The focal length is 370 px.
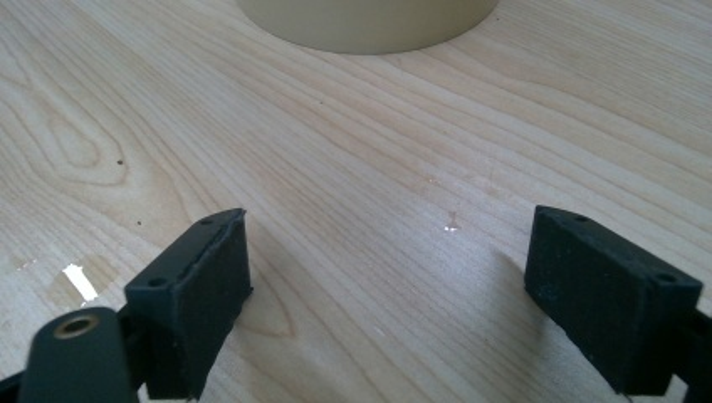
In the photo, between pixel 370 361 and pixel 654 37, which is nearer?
pixel 370 361

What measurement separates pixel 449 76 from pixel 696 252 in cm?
9.6

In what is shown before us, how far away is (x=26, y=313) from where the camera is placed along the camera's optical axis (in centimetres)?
9.8

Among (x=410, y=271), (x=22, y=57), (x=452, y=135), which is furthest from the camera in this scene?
(x=22, y=57)

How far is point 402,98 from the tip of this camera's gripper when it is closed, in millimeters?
51

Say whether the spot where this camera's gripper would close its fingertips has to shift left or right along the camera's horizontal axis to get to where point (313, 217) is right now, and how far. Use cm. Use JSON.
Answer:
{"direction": "left", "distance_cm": 2.2}

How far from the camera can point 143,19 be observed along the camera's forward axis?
0.526 feet

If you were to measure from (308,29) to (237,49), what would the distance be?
0.03 metres

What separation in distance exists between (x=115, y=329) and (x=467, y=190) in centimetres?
9.8

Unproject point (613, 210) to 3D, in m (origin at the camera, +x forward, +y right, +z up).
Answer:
(0.112, 0.080, -0.003)

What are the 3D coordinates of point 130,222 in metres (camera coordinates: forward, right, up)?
(0.111, -0.069, -0.007)

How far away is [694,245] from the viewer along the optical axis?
0.11 metres

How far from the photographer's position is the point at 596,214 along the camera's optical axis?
111 millimetres

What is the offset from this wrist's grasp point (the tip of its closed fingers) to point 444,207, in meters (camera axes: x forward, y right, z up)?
(0.001, 0.019, 0.005)

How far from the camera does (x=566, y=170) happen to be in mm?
119

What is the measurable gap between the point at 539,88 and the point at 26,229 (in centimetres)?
18.0

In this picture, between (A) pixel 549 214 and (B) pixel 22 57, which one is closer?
(A) pixel 549 214

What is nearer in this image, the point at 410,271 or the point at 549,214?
the point at 549,214

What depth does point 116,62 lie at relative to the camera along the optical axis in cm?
14.7

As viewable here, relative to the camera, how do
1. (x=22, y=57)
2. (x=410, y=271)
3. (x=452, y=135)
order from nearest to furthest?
(x=410, y=271)
(x=452, y=135)
(x=22, y=57)

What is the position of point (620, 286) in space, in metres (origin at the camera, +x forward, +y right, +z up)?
(0.063, 0.046, -0.015)

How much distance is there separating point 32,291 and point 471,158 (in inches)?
5.35

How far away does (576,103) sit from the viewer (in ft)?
0.44

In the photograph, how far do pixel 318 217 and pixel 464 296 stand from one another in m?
0.05

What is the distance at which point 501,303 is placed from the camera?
9.8 cm

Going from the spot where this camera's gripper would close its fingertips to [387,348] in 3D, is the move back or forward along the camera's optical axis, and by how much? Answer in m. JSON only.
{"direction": "back", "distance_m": 0.019}

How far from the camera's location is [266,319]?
0.10 metres
